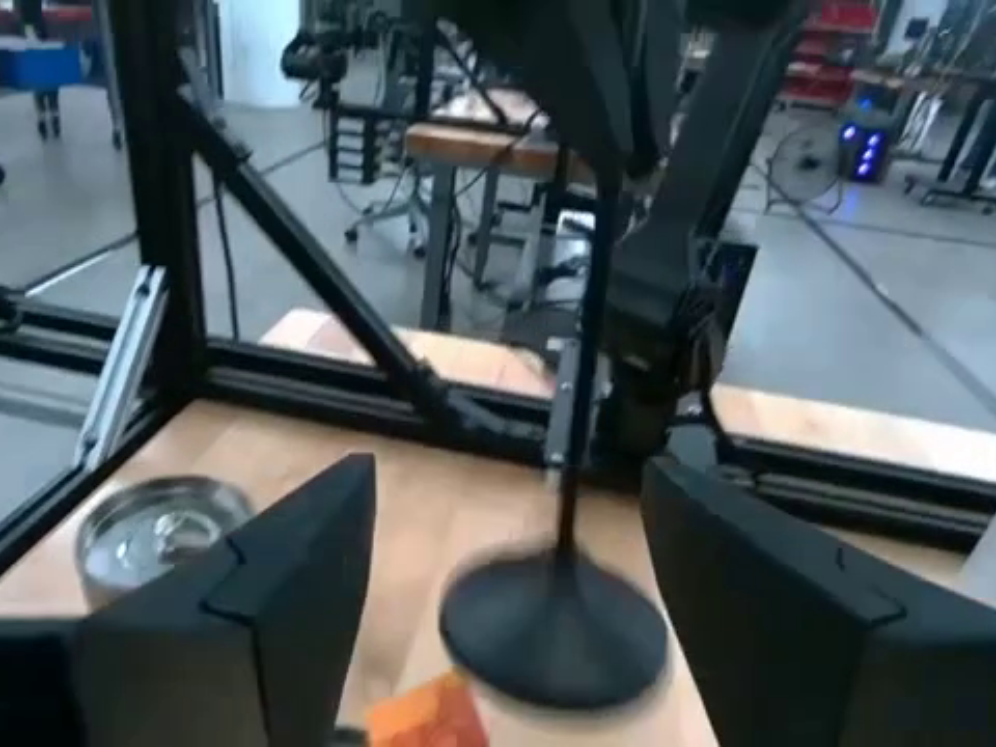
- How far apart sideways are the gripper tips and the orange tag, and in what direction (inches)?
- left 0.8 inches
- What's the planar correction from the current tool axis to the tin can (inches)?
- left 5.6 inches / down 4.5 inches
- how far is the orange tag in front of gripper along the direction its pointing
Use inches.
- about 2.6 inches
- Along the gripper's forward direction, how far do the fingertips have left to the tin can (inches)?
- about 6.4 inches
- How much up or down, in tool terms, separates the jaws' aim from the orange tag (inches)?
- down 4.9 inches
